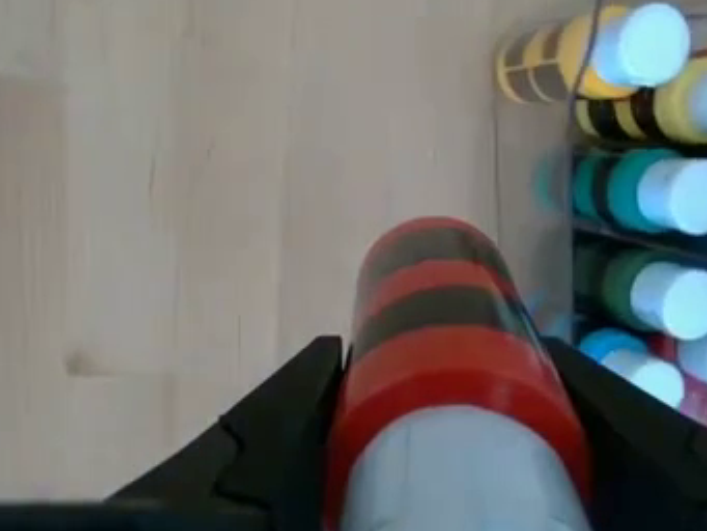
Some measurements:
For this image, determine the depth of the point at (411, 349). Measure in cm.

8.2 centimetres.

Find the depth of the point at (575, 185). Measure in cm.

29.7 centimetres.

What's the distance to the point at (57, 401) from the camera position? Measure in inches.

12.2 inches.

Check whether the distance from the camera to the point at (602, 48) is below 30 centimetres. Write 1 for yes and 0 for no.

1

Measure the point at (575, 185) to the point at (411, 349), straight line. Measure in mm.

238 millimetres.

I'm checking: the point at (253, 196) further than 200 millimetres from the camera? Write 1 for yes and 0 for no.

1

